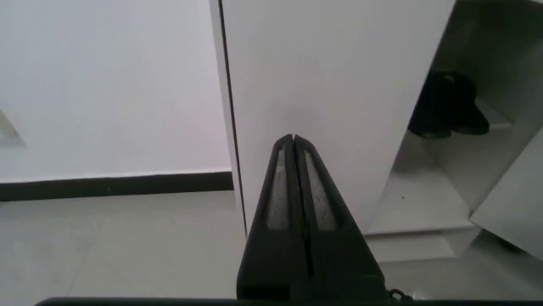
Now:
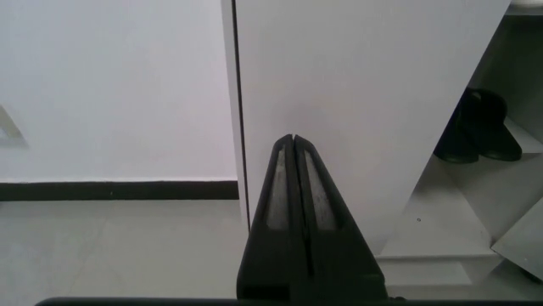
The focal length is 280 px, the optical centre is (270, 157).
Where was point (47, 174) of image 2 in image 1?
[44, 173]
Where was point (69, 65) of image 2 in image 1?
[63, 64]
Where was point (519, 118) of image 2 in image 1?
[491, 100]
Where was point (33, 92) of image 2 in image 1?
[29, 92]
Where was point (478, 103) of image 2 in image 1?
[451, 84]
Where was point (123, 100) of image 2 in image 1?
[117, 97]
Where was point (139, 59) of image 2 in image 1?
[132, 56]
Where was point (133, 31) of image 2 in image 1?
[125, 28]
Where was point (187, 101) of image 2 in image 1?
[179, 95]
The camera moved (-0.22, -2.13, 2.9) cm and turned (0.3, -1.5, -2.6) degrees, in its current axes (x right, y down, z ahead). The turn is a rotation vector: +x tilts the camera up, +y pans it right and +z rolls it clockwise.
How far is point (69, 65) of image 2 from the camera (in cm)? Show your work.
In image 1: (63, 64)
Lens distortion: small
With the camera's turn undone = (63, 64) rotated by (-0.3, 1.5, 2.6) degrees = (79, 58)
Shift in x = 79 - 69 = 10 px
Pixels from centre = 79 - 270 = -191 px
Depth = (focal length * move right - pixels from centre * move ahead) / shift = (280 * (-0.22) - (-191) * 2.9) / 10 = (-61.6 - (-553.9)) / 10 = 492.3 / 10 = 49.2 cm
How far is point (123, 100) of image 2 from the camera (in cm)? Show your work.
In image 1: (117, 97)
Lens distortion: small
With the camera's turn undone = (117, 97) rotated by (-0.3, 1.5, 2.6) degrees = (129, 93)
Shift in y = 93 - 100 = -7 px, too small to triangulate
Depth ~ 52.9 cm
